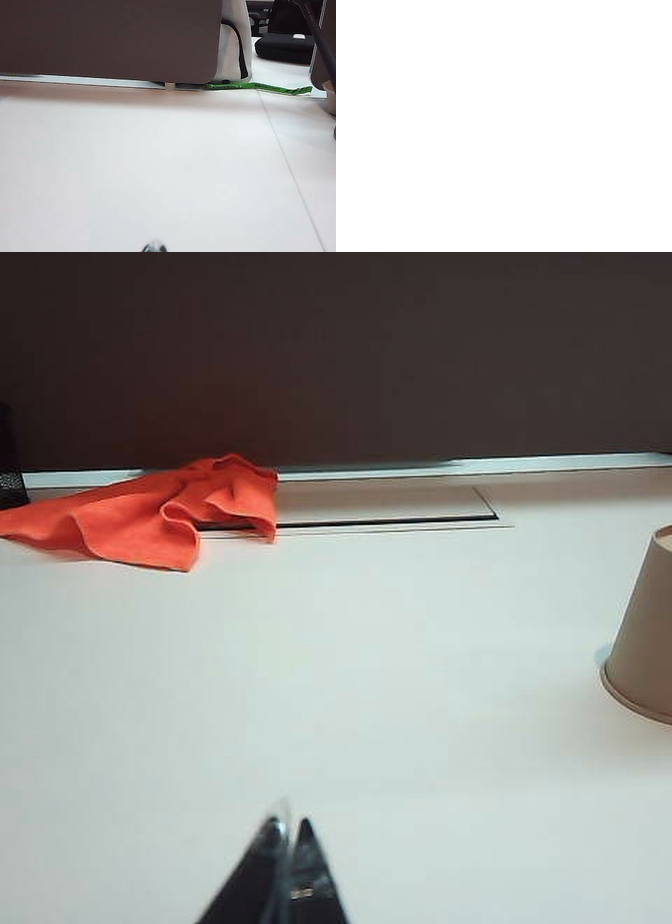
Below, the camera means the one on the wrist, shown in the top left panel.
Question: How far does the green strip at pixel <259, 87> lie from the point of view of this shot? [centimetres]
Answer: Estimated at 74.2 centimetres.

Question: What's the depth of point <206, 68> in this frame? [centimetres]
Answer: That's 68.4 centimetres.

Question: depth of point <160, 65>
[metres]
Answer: The depth is 0.692 metres.

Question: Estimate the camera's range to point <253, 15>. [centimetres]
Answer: Its depth is about 319.5 centimetres.

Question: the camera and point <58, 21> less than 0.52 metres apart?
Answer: No.

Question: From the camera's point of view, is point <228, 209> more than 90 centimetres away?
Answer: No.

